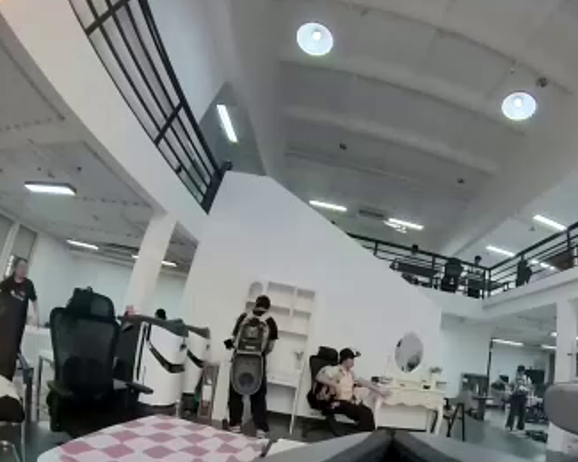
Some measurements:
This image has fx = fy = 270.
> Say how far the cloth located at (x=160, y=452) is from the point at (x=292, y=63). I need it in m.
Going straight from the cloth located at (x=160, y=452) to the point at (x=292, y=63) covers 6.33 metres.
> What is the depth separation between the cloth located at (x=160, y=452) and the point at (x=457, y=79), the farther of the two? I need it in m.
The depth of the point at (x=457, y=79) minus the depth of the cloth located at (x=160, y=452) comes out to 3.70 metres.
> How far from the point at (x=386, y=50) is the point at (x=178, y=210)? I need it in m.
The point at (x=386, y=50) lies at a distance from the point at (x=178, y=210) of about 4.39 metres.
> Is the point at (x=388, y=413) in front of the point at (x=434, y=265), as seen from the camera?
Yes.
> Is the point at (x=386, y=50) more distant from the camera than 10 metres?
No.
